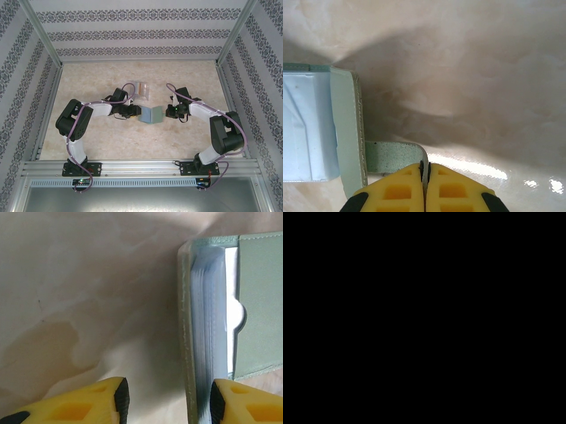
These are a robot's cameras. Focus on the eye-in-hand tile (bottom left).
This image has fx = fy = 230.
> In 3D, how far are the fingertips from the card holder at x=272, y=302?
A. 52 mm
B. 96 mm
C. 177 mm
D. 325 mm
B
